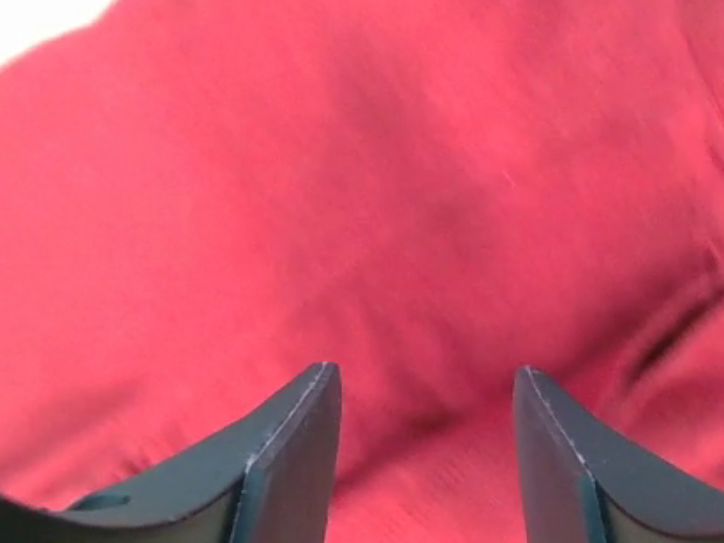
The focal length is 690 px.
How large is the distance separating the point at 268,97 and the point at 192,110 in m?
0.026

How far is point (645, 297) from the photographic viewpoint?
0.607ft

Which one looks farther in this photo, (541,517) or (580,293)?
(580,293)

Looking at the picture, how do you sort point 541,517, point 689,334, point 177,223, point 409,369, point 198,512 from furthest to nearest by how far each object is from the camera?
point 177,223, point 409,369, point 689,334, point 541,517, point 198,512

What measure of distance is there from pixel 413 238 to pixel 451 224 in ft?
0.040

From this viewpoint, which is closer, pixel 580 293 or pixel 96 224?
pixel 580 293

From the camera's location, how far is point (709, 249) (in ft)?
0.595

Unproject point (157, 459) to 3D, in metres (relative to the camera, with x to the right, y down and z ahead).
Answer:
(-0.069, 0.064, 0.239)

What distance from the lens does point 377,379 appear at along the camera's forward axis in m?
0.209

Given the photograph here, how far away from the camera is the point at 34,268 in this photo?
245 mm

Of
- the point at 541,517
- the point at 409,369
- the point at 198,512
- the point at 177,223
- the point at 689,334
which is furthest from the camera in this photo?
the point at 177,223

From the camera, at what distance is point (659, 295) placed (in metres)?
0.184

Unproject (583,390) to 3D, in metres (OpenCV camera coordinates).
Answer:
(0.062, 0.033, 0.186)

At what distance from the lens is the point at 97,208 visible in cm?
23.5

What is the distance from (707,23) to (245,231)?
14.4 centimetres

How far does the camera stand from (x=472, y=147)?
192mm

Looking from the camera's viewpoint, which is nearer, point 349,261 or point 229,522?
point 229,522

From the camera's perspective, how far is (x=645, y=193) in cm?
18.1

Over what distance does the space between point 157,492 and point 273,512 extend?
18 millimetres

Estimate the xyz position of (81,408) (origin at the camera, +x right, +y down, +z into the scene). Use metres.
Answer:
(-0.096, 0.047, 0.246)

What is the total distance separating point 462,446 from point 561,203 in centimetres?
7.5

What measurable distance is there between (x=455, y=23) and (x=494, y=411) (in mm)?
110

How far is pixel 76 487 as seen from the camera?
249 millimetres
